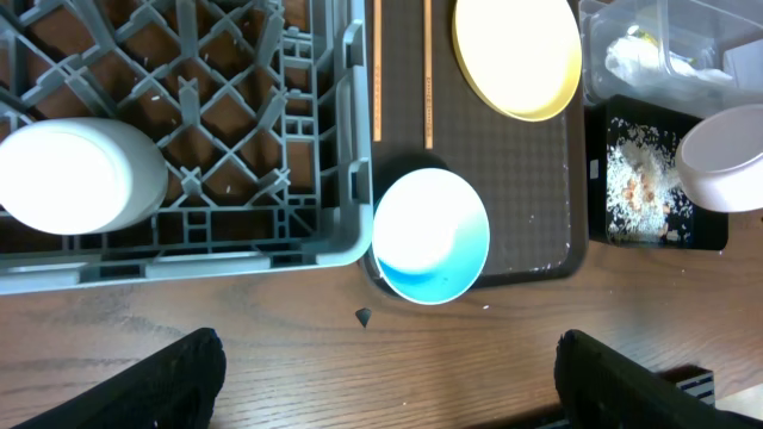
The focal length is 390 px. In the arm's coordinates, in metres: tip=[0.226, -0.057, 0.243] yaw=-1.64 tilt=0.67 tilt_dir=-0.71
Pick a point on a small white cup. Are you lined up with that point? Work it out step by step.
Small white cup: at (84, 167)
Going straight down, the gripper lands at: (251, 272)
Gap right in the image ≈ -0.096 m
Gap up in the image ≈ 0.064 m
Image right, in the arm's axes = (cos(yaw), sin(yaw)) = (cos(-1.64), sin(-1.64)) = (-0.069, -0.998)
Image up, in the arm's axes = (-sin(yaw), cos(yaw)) = (0.998, -0.069)
Move = gap right × image right + gap up × image up = -0.096 × (-0.069, -0.998) + 0.064 × (0.998, -0.069) = (0.070, 0.091) m
New position = tip + move = (0.226, -0.057) + (0.070, 0.091) = (0.296, 0.034) m
Length of the move = √(0.070² + 0.091²) = 0.115 m
Lined up (within 0.02 m)? 0.115 ≥ 0.02, so no
